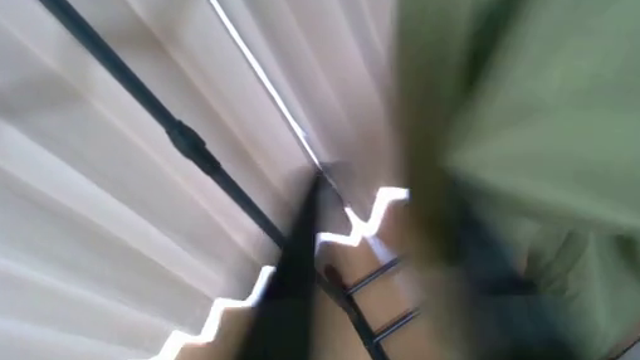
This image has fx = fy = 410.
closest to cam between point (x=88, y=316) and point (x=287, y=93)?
That would be point (x=287, y=93).

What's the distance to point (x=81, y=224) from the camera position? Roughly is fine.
929 millimetres.

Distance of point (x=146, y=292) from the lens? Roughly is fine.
1153 millimetres or so.

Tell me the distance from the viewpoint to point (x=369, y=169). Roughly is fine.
Around 1168 millimetres.

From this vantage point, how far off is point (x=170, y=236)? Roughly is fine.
Its depth is about 1017 millimetres.

